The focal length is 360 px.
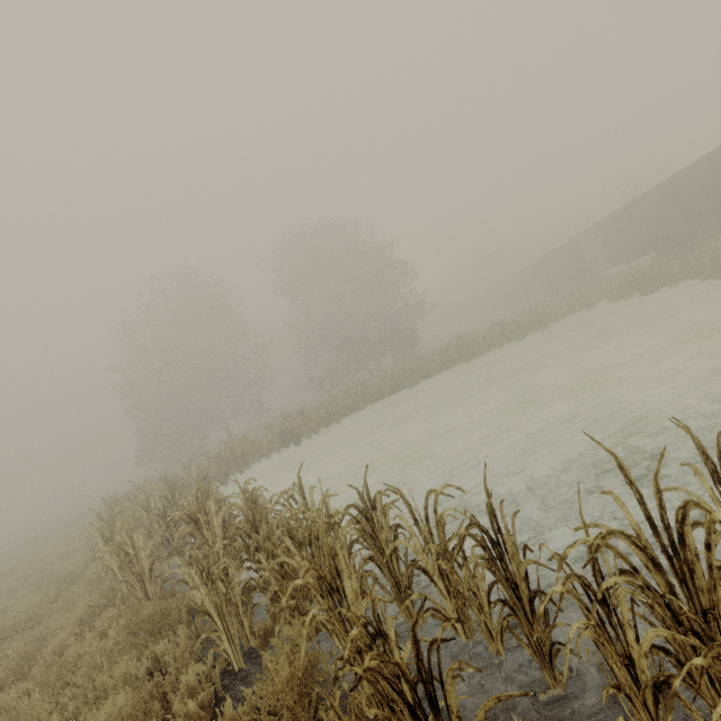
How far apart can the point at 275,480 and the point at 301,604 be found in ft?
37.9

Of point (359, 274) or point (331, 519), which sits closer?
point (331, 519)

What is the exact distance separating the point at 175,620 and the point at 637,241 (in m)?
31.1

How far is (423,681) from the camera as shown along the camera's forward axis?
1.77m

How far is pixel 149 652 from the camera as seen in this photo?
5219 millimetres

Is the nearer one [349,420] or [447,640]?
[447,640]

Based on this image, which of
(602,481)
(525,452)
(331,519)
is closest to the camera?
(331,519)

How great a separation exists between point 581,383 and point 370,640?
36.5ft

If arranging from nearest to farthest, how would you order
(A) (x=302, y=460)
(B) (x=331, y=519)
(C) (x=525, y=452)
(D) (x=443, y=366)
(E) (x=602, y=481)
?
(B) (x=331, y=519) < (E) (x=602, y=481) < (C) (x=525, y=452) < (A) (x=302, y=460) < (D) (x=443, y=366)

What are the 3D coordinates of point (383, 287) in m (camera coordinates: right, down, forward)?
(2.18, -6.85, 34.00)

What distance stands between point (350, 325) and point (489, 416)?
2519 centimetres

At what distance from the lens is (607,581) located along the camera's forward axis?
1995 mm

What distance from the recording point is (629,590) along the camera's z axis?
6.17 ft

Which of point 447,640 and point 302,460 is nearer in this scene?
point 447,640

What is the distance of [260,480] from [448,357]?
1485 cm

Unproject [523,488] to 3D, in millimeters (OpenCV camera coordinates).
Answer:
(2826, 2220, 6258)

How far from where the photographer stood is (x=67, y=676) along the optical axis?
4.73 m

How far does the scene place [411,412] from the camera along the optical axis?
18.1 meters

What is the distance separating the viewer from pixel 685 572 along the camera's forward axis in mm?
1971

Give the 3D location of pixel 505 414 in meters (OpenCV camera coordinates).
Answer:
(4.56, 1.68, 11.35)

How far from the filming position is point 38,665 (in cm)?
607

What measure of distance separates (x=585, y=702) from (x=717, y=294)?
18893mm
